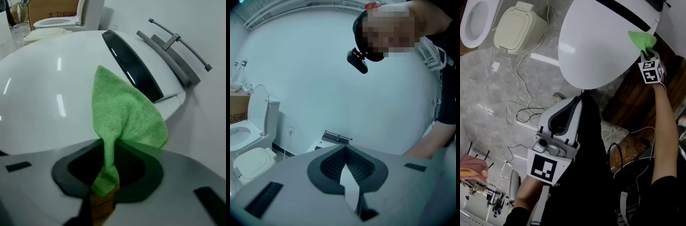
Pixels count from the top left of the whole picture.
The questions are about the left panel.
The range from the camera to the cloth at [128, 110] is 113mm.
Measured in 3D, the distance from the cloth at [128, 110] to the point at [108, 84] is 45mm.
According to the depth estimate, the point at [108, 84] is 115mm from the camera.
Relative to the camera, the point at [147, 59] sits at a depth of 172mm.
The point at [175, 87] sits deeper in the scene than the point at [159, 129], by 52mm.
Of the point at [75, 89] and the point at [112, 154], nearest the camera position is the point at [112, 154].
